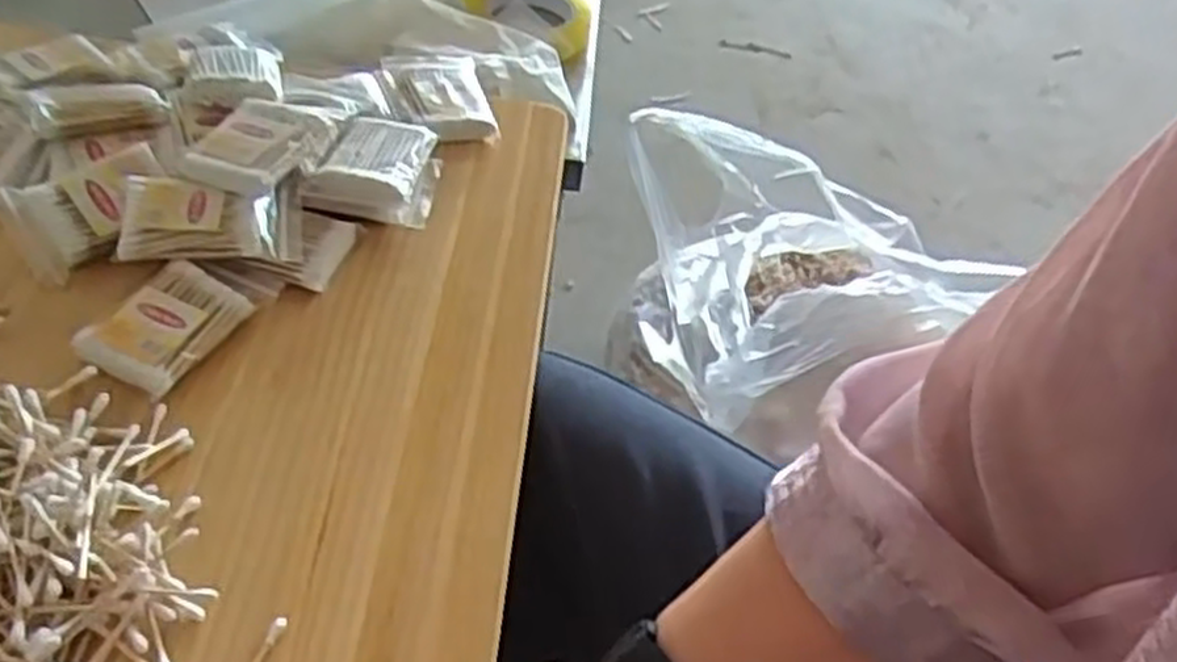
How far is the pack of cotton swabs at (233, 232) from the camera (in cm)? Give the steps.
Edges: (123, 217), (302, 219)
Physical span ≈ 10.2 cm
Span in the image = √((302 − 123)² + (219 − 217)²) = 179 px
Focal length ≈ 1040 px
Distance = focal length × physical span / span in the image = 1040 × 10.2 / 179 = 59.3 cm
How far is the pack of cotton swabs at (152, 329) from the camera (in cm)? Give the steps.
Edges: (109, 375), (215, 278)
Physical span ≈ 7.6 cm
Span in the image = √((215 − 109)² + (375 − 278)²) = 144 px
Distance = focal length × physical span / span in the image = 1040 × 7.6 / 144 = 54.9 cm
